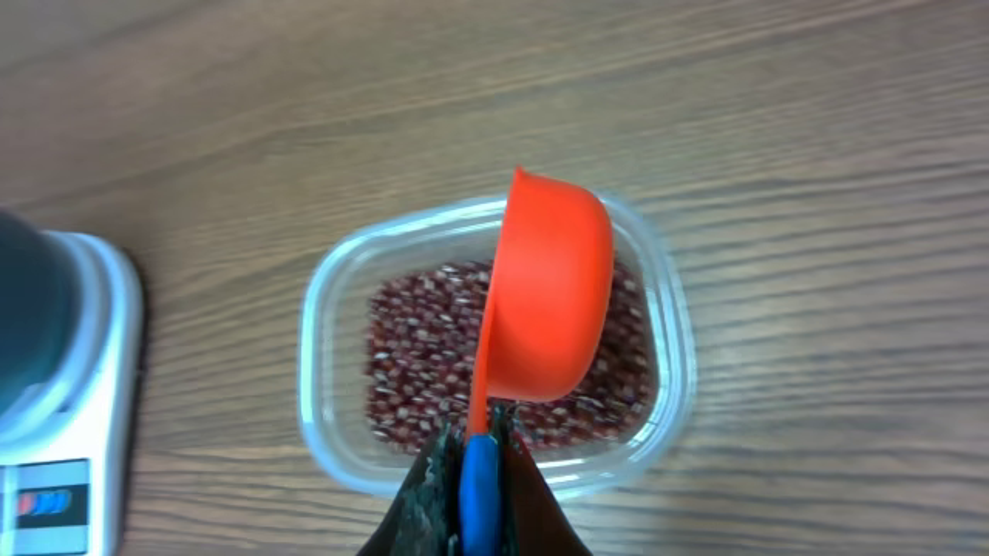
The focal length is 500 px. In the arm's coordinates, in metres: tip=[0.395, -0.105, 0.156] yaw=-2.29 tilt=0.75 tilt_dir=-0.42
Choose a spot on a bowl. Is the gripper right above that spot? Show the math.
Bowl: pixel (448, 233)
Spot straight below the gripper: (571, 438)
Gap right in the picture ≈ -0.047 m
Gap up in the picture ≈ 0.087 m
Picture right, in the arm's axes = (cos(yaw), sin(yaw)) = (cos(-2.29), sin(-2.29)) = (-0.659, -0.752)
Picture up, in the arm's axes = (-sin(yaw), cos(yaw)) = (0.752, -0.659)
Move = gap right * picture right + gap up * picture up = -0.047 * (-0.659, -0.752) + 0.087 * (0.752, -0.659) = (0.096, -0.022) m
Goal = tip + move = (0.395, -0.105) + (0.096, -0.022) = (0.491, -0.127) m
Length of the move = sqrt(0.096^2 + (-0.022)^2) = 0.098 m
Lined up (within 0.02 m)? 0.098 >= 0.02, so no
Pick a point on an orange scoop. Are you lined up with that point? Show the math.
Orange scoop: pixel (553, 257)
Spot straight below the gripper: (571, 438)
Gap right in the picture ≈ 0.011 m (as if seen from straight overhead; perspective puts the point's pixel left of the landing spot)
Gap up in the picture ≈ 0.043 m
Picture right, in the arm's axes = (cos(yaw), sin(yaw)) = (cos(-2.29), sin(-2.29)) = (-0.659, -0.752)
Picture up, in the arm's axes = (-sin(yaw), cos(yaw)) = (0.752, -0.659)
Move = gap right * picture right + gap up * picture up = 0.011 * (-0.659, -0.752) + 0.043 * (0.752, -0.659) = (0.025, -0.037) m
Goal = tip + move = (0.395, -0.105) + (0.025, -0.037) = (0.420, -0.142) m
Length of the move = sqrt(0.025^2 + (-0.037)^2) = 0.045 m
Lined up (within 0.02 m)? 0.045 >= 0.02, so no
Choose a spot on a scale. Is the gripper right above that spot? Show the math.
Scale: pixel (67, 419)
Spot straight below the gripper: (571, 438)
Gap right in the picture ≈ -0.321 m
Gap up in the picture ≈ 0.007 m
Picture right, in the arm's axes = (cos(yaw), sin(yaw)) = (cos(-2.29), sin(-2.29)) = (-0.659, -0.752)
Picture up, in the arm's axes = (-sin(yaw), cos(yaw)) = (0.752, -0.659)
Move = gap right * picture right + gap up * picture up = -0.321 * (-0.659, -0.752) + 0.007 * (0.752, -0.659) = (0.217, 0.237) m
Goal = tip + move = (0.395, -0.105) + (0.217, 0.237) = (0.612, 0.132) m
Length of the move = sqrt(0.217^2 + 0.237^2) = 0.321 m
Lined up (within 0.02 m)? 0.321 >= 0.02, so no
